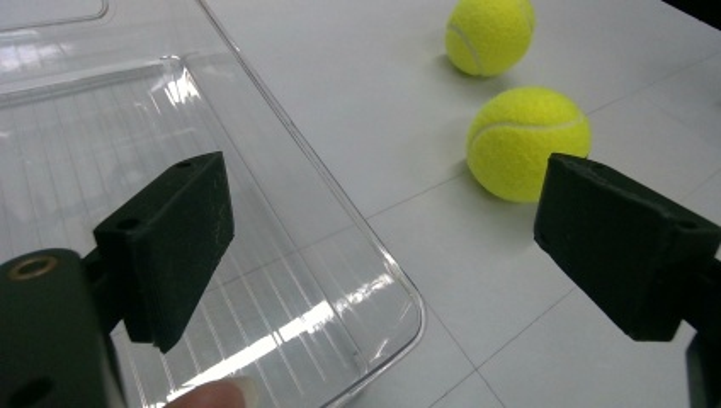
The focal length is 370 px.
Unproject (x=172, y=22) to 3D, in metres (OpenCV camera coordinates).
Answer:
(-0.150, -0.145, 0.292)

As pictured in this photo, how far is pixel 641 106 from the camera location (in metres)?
0.33

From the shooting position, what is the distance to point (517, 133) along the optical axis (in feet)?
0.62

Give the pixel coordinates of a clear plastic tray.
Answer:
(128, 128)

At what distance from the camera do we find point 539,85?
31.7 cm

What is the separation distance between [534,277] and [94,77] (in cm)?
30.0

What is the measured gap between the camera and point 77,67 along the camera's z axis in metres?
0.24

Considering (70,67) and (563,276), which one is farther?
(70,67)

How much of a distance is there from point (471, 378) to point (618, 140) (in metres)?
0.24

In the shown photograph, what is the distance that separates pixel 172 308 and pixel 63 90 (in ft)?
0.77

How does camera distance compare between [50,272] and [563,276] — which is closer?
[50,272]

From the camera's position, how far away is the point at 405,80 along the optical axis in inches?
11.37

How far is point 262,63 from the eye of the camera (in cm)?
27.4

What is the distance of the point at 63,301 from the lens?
0.06m

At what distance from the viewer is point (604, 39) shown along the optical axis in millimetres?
394

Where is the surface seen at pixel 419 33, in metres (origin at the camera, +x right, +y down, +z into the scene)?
(0.054, -0.156, 0.336)

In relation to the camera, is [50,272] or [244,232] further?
[244,232]

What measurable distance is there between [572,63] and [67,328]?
414mm
